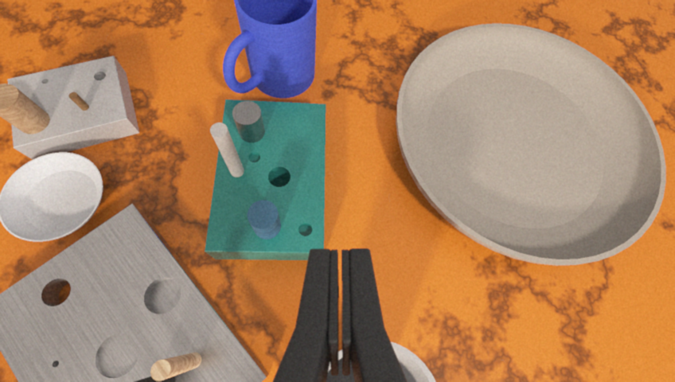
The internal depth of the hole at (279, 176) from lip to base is 2.4 centimeters.
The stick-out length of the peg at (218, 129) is 6.7 centimeters.
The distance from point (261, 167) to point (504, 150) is 24.8 centimeters.
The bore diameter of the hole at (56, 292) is 2.1 centimeters.
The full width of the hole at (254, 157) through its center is 1.0 centimeters.
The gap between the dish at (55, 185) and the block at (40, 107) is 1.0 centimeters.
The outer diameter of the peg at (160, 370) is 1.1 centimeters.
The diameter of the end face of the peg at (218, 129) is 1.1 centimeters.
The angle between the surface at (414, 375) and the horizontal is 85 deg.
